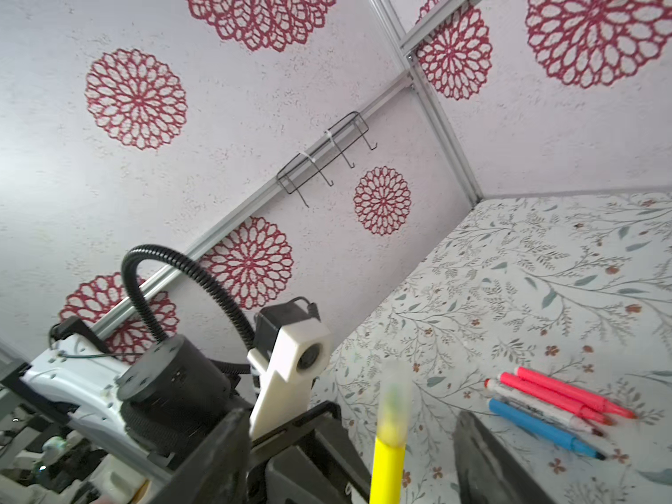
1. The blue pen located at [563, 438] sideways from the fingers: how far?
(A) right: 22.1 centimetres (B) left: 22.1 centimetres
A
2. The white pen located at [513, 396] sideways from the fingers: how far?
(A) right: 20.3 centimetres (B) left: 20.3 centimetres
A
3. The yellow pen located at [383, 490] sideways from the fingers: how far?
Right: 1.7 centimetres.
4. How far ahead of your fingertips is the blue pen located at [563, 438], counting only the way the gripper faces?
(A) 8.9 centimetres (B) 13.1 centimetres
B
5. Along the tool's pointing axis, how far past the tip is the yellow pen located at [383, 490]?
2.0 centimetres.
6. If the hand keeps moving straight where it points, how far until the fingertips are level with the white pen located at [513, 396]?
(A) 38.5 centimetres (B) 19.3 centimetres
B
